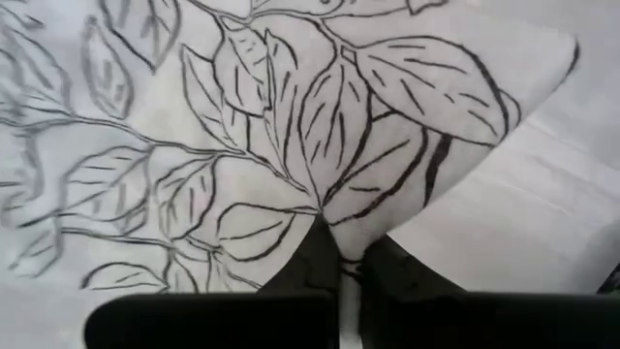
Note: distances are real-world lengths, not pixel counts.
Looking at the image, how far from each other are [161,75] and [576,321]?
146mm

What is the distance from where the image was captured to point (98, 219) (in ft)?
0.44

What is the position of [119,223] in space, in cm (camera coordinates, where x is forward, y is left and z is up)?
(13.5, 8.4, -2.1)

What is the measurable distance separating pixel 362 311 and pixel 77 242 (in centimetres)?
12.8

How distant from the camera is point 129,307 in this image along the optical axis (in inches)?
1.37

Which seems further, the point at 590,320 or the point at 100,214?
the point at 100,214

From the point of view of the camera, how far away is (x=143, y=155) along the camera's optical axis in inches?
5.29

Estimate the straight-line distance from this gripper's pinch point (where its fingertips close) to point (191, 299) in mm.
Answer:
78

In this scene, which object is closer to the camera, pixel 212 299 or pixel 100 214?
pixel 212 299

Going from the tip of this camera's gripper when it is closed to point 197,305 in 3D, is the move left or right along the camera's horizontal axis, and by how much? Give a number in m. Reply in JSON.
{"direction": "left", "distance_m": 0.023}

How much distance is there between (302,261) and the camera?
0.230 ft

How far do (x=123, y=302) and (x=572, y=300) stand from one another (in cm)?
5.0

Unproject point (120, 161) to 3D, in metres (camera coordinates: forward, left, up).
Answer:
(0.135, 0.083, 0.006)

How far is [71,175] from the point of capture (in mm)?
135

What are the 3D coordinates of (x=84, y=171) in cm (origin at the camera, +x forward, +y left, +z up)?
(13.5, 9.9, 0.2)

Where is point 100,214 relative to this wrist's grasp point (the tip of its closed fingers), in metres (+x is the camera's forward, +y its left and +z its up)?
(0.026, 0.103, 0.002)

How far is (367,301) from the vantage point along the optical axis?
7.5 cm

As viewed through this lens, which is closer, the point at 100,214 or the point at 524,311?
the point at 524,311

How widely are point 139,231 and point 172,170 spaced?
0.03 m

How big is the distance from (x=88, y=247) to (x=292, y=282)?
0.392ft

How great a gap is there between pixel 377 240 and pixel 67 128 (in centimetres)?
13.9

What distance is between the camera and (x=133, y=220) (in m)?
0.14

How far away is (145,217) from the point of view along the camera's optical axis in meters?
0.14

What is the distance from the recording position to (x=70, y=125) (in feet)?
0.44
